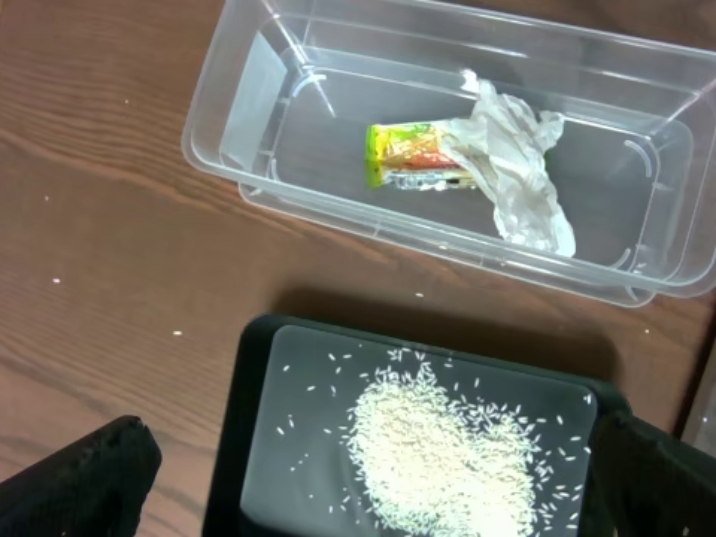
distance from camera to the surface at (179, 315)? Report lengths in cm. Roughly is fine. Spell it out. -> forty-one centimetres
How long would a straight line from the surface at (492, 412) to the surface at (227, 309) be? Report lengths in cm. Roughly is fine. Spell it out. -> twenty-three centimetres
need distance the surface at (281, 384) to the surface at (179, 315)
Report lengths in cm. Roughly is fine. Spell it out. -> eleven centimetres
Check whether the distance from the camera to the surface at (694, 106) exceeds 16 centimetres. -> yes
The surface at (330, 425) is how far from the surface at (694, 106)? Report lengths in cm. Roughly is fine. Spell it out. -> thirty-three centimetres
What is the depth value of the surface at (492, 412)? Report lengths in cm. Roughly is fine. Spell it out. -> thirty-five centimetres
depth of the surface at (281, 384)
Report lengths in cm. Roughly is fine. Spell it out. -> thirty-nine centimetres
